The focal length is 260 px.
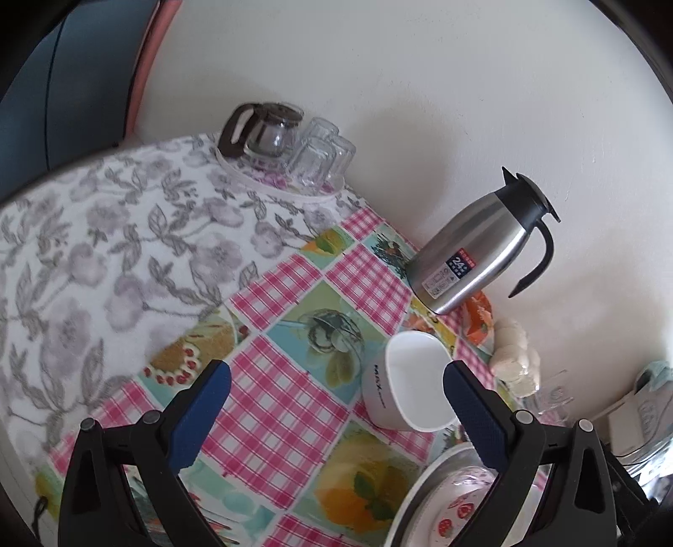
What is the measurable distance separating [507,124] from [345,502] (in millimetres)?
629

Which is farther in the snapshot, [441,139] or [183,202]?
[441,139]

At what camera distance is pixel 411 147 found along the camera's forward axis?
1.500ft

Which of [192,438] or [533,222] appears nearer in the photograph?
[192,438]

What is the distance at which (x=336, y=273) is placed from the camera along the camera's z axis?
35.4 cm

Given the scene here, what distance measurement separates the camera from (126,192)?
243 mm

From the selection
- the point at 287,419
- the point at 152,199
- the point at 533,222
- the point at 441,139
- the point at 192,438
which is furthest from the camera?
the point at 441,139

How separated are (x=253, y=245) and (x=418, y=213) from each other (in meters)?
0.366

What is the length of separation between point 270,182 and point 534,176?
50.1cm

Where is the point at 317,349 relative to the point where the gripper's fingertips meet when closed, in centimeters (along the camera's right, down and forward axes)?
(-1.9, 2.9, 14.0)

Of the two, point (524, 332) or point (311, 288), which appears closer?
point (311, 288)

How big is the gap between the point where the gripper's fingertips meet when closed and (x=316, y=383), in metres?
0.131

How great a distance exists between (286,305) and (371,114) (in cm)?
44.6

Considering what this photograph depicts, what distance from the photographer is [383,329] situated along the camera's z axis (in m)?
0.337

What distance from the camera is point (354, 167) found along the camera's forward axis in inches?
20.97

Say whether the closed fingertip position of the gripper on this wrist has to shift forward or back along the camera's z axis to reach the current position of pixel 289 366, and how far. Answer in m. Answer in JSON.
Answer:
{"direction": "forward", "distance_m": 0.111}

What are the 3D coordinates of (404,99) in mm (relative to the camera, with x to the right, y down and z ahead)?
(140, -386, 409)

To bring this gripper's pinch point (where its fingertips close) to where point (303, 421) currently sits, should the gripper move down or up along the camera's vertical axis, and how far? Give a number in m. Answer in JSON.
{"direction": "down", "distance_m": 0.088}

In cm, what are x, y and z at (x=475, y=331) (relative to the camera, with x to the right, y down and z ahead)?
(25.0, 7.6, 40.8)

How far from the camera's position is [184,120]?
26.23 inches

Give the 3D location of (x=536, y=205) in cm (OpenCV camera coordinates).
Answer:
(29.6, -12.3, 27.9)

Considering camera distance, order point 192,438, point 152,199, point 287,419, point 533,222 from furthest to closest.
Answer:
point 533,222, point 152,199, point 287,419, point 192,438

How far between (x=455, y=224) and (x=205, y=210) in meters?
0.368

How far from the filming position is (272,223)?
13.81 inches

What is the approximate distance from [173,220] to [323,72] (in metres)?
0.481

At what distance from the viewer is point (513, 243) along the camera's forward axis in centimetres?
32.3

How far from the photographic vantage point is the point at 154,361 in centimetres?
17.5
